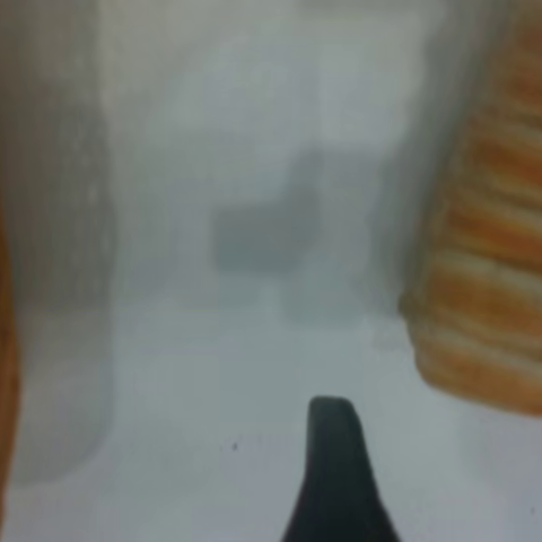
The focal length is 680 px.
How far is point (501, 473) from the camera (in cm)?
24.2
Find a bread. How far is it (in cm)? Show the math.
Position in the image: (491, 304)
Edge pixels: (491, 64), (491, 403)
Size in pixels = 403 - 64 = 339 px
True size ≈ 9.3 cm
Distance = focal length × true size / size in pixels = 680 × 9.3 / 339 = 18.7 cm
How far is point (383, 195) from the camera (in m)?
0.22
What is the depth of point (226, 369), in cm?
23.9
